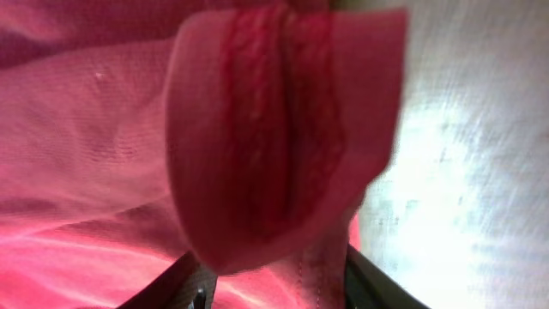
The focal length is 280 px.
If the end effector should aim straight at the cloth at (x=129, y=76), what in-plane move is needed in cm? Reply in plain English.
Answer:
Adjust 3.5 cm to the left and 6.0 cm up.
